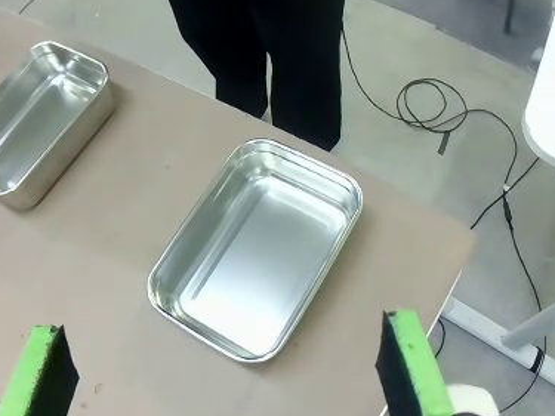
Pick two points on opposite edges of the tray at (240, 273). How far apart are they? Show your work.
Physical size ≈ 18.7 cm
Edges: (200, 337), (309, 157)
Size in pixels = √((309 − 200)² + (337 − 157)²) = 210 px
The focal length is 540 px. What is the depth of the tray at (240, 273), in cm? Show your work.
Depth = focal length × physical size ÷ size in pixels = 540 × 18.7 ÷ 210 = 48.1 cm
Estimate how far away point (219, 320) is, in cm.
47.6
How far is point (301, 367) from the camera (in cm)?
44.5
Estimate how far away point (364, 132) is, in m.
1.568
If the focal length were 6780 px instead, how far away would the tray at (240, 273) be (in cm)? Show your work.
Depth = focal length × physical size ÷ size in pixels = 6780 × 18.7 ÷ 210 = 603.7 cm
